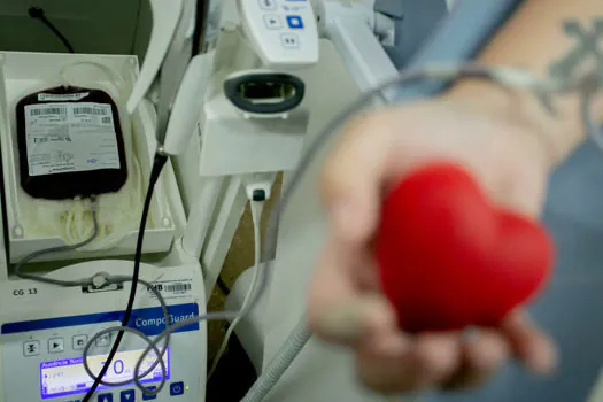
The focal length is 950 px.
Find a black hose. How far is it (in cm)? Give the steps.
Location: (43, 17)
Opposite edges: (31, 7), (75, 52)
Span in pixels = sqrt((75 - 31)^2 + (52 - 7)^2) = 63 px
Physical span ≈ 8.6 cm
Depth = focal length * physical span / span in pixels = 950 * 8.6 / 63 = 129.7 cm
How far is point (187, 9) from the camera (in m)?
0.92
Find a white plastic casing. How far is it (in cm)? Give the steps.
Location: (247, 137)
Opposite edges: (201, 130), (302, 145)
Span in pixels = sqrt((302 - 201)^2 + (145 - 130)^2) = 102 px
Physical span ≈ 10.2 cm
Depth = focal length * physical span / span in pixels = 950 * 10.2 / 102 = 95.0 cm
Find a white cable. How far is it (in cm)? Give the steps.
Location: (254, 281)
Opposite edges: (208, 380), (263, 201)
Span in pixels = sqrt((263 - 208)^2 + (380 - 201)^2) = 187 px
Physical span ≈ 20.7 cm
Depth = focal length * physical span / span in pixels = 950 * 20.7 / 187 = 105.2 cm
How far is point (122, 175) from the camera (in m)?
1.19
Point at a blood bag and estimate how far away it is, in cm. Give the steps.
Location: (70, 144)
Opposite edges: (43, 91), (95, 194)
Span in pixels = sqrt((95 - 43)^2 + (194 - 91)^2) = 115 px
Physical span ≈ 14.5 cm
Depth = focal length * physical span / span in pixels = 950 * 14.5 / 115 = 119.8 cm
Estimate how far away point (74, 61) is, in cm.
125.3
